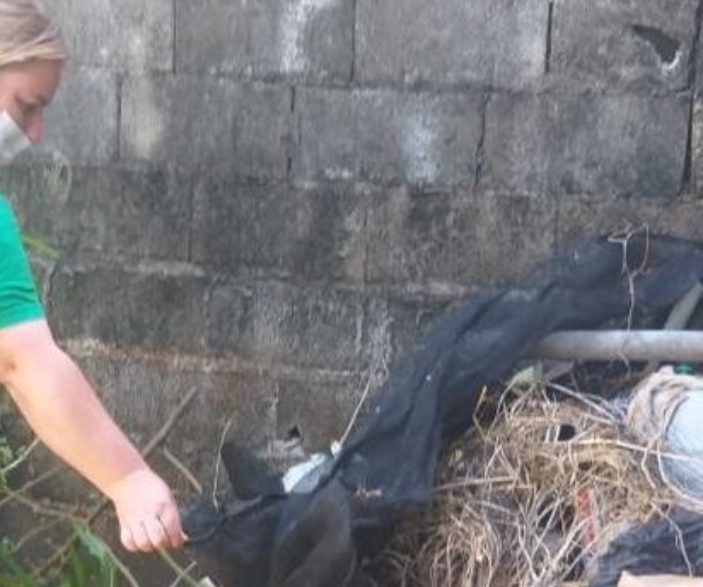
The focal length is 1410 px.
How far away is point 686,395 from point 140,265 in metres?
1.43

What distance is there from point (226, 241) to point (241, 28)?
0.51m

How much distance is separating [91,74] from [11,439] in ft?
3.23

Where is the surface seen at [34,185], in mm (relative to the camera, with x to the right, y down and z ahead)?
(-809, -278, 3592)

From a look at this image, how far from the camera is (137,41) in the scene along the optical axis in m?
3.45

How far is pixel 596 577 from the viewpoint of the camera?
2.53 m

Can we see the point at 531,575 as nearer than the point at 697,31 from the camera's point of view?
Yes

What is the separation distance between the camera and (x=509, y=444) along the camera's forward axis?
110 inches

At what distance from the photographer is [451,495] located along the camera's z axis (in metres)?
2.77

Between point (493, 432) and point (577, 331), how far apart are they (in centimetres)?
30

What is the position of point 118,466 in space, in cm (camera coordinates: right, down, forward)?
(-39, 29, 232)

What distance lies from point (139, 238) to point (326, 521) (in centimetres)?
118

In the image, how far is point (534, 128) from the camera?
3.30 metres

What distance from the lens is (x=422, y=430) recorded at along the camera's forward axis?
2734 mm

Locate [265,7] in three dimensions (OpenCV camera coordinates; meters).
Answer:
(-0.20, -0.67, 3.37)

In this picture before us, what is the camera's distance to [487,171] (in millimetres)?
3338

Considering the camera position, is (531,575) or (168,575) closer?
(531,575)

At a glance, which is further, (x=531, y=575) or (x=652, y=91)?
(x=652, y=91)

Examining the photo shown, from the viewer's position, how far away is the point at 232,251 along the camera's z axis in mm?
3491

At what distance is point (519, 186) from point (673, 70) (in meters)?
0.42

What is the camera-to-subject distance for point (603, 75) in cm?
325
